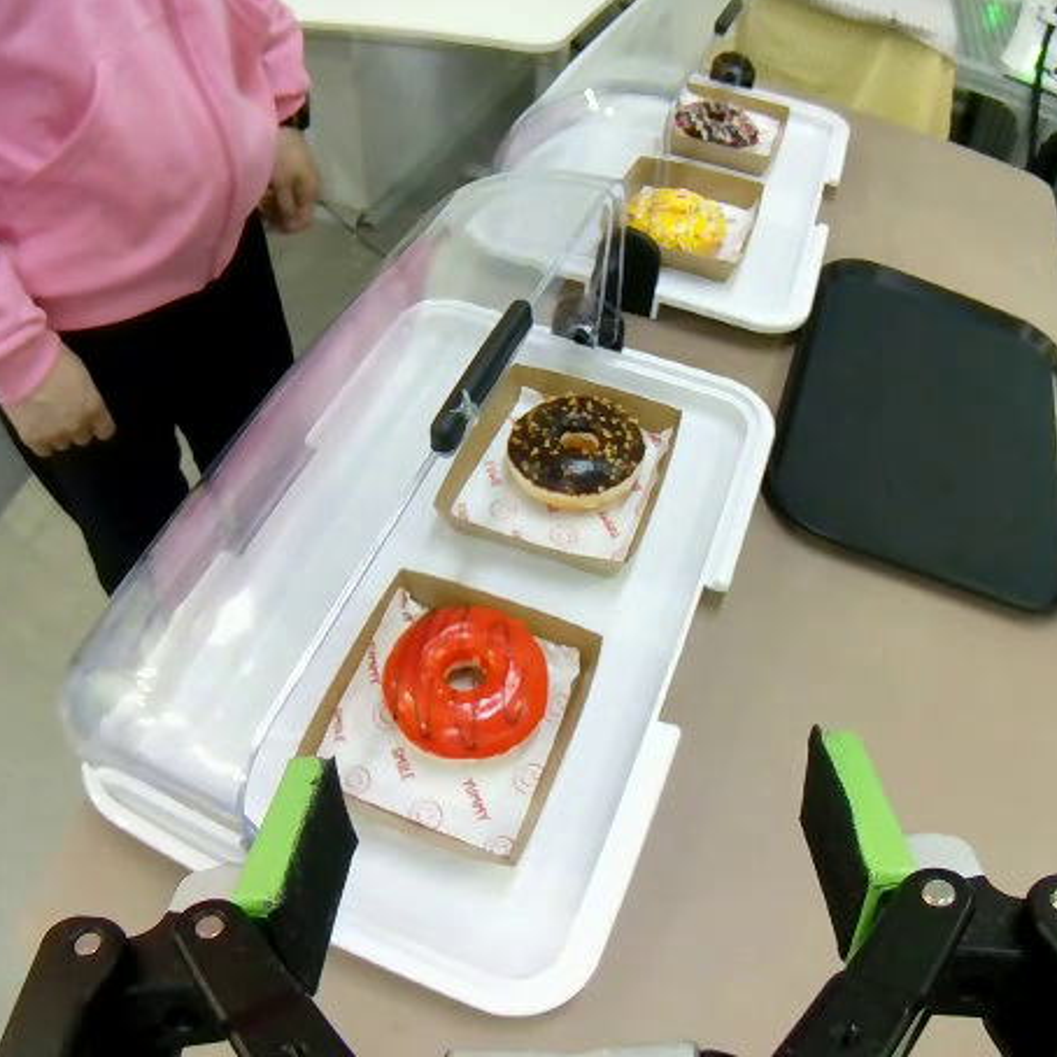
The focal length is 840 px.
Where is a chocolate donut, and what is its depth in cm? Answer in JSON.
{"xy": [573, 452], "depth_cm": 57.0}
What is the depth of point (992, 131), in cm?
187.8
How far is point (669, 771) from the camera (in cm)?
46.8
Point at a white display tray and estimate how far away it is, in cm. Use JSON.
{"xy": [501, 939], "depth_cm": 40.7}
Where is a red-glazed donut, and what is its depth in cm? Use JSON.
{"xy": [480, 720], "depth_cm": 44.4}
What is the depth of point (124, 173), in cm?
55.3
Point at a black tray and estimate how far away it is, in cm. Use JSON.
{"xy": [925, 450], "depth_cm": 60.9}
